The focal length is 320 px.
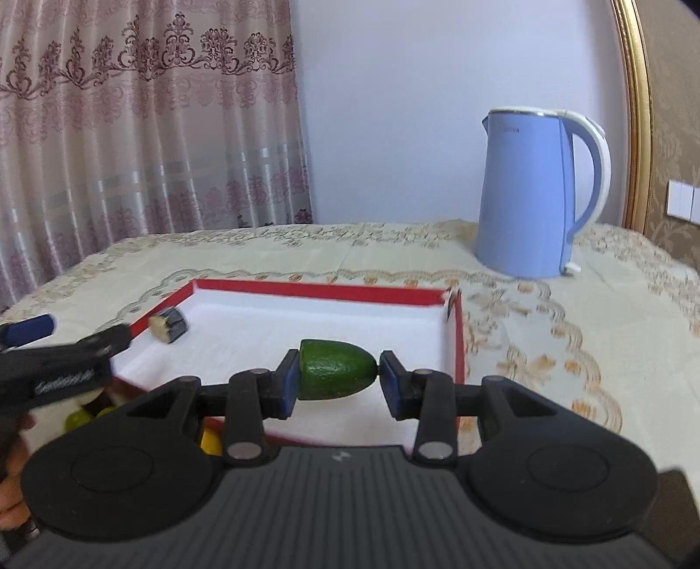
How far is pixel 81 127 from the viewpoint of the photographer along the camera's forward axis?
2.266 ft

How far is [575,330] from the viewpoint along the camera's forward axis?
0.898 ft

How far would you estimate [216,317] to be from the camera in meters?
0.36

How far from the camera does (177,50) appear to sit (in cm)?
78.5

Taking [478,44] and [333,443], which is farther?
[478,44]

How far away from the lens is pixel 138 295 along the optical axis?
1.435 feet

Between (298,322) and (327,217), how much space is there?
1111 mm

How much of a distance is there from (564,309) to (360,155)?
1031 mm

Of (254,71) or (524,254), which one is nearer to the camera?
(524,254)

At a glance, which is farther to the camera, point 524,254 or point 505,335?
point 524,254

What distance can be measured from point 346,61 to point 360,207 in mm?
596

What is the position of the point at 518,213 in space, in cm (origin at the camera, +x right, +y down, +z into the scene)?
(23.4, -8.3, 37.7)

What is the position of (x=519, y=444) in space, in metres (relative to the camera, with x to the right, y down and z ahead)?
(0.036, 0.034, 0.052)

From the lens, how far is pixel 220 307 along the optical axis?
1.252ft

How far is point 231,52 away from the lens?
100.8 centimetres

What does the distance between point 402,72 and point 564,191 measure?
0.86 metres

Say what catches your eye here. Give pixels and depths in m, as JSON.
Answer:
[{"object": "light blue kettle", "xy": [534, 193], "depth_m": 0.356}]

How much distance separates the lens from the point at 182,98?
34.31 inches
